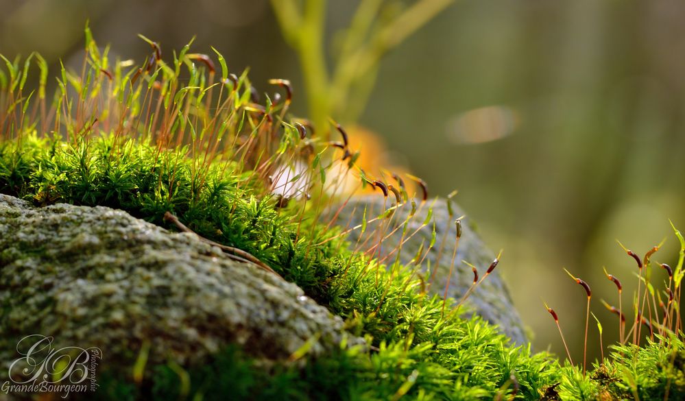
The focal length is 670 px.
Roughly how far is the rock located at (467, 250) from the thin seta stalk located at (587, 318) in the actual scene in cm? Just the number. 6.5
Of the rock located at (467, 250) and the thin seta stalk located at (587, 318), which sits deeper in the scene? rock
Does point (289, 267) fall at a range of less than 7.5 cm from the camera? no
